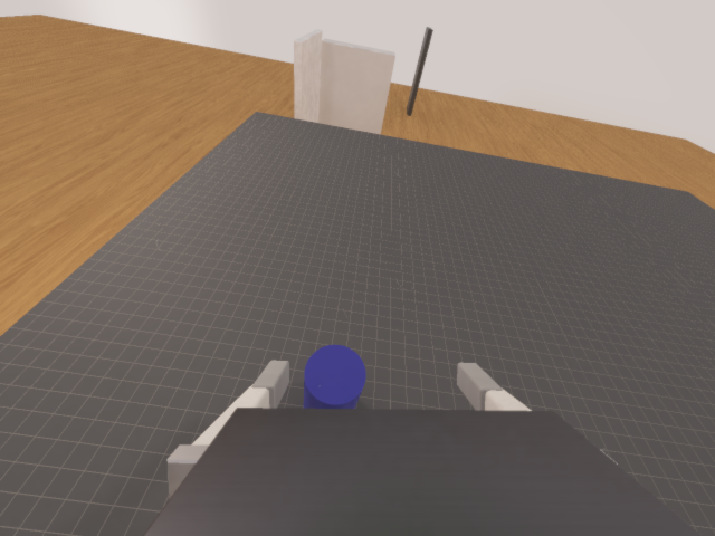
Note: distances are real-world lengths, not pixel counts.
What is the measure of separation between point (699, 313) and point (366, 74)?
2225mm

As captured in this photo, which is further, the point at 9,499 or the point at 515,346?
the point at 515,346

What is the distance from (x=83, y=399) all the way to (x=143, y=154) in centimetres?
195.3

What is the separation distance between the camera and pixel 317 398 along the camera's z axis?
0.15m

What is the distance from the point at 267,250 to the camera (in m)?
0.30

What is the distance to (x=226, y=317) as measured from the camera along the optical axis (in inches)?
9.28

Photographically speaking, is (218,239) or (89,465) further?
(218,239)

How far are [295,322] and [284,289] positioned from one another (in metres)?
0.04

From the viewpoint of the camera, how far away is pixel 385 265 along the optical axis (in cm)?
30.9

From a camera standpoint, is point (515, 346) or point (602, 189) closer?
point (515, 346)

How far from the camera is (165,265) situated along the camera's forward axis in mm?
265

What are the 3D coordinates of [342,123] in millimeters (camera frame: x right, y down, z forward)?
(-120, -1155, 2243)

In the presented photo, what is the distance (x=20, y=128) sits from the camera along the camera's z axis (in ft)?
5.38

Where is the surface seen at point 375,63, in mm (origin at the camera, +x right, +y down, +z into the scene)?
(128, -1422, 1950)

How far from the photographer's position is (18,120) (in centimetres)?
170.6

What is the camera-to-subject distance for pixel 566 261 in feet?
1.19

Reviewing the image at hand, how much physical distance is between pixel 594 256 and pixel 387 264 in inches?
11.73

